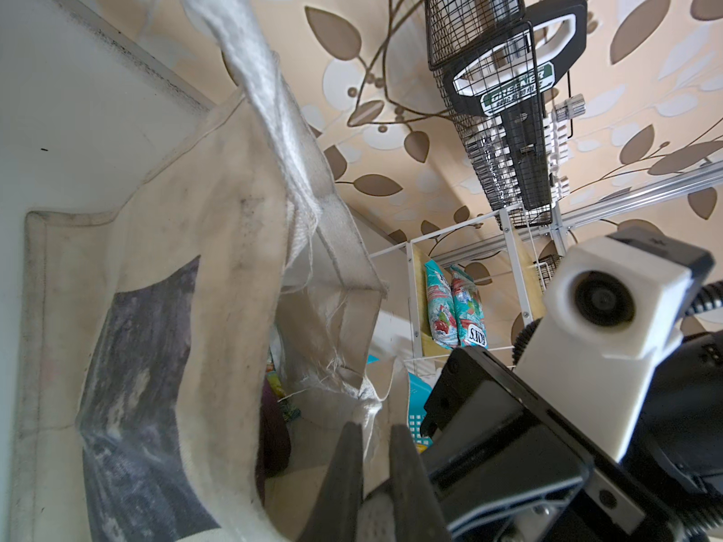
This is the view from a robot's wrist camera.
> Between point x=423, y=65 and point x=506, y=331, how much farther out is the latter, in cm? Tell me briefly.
Roughly 40.1 cm farther from the camera.
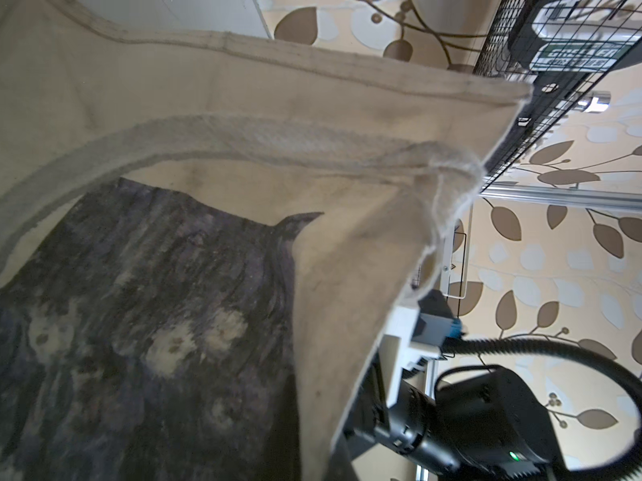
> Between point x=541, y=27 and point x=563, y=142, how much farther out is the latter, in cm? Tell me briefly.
Roughly 38.4 cm farther from the camera.
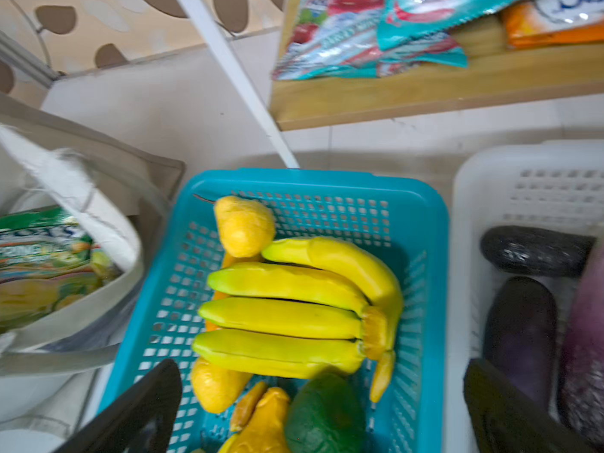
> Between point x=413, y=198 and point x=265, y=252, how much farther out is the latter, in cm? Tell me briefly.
Roughly 8.4 cm farther from the camera.
